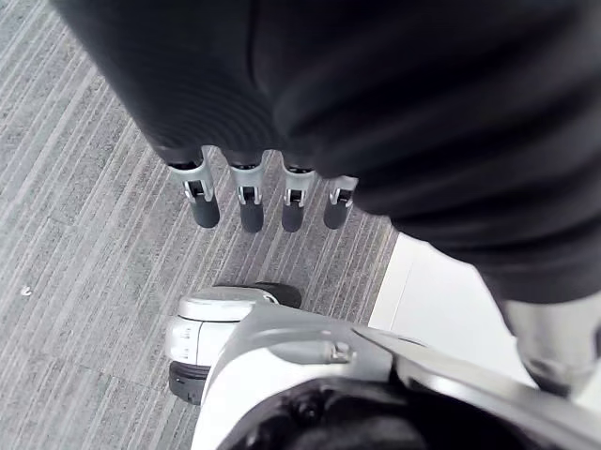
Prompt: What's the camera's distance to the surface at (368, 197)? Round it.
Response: 8 cm

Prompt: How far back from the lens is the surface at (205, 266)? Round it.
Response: 54 cm

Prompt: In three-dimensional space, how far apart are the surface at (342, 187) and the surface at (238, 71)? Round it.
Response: 13 cm

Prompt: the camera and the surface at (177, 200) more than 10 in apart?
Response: yes

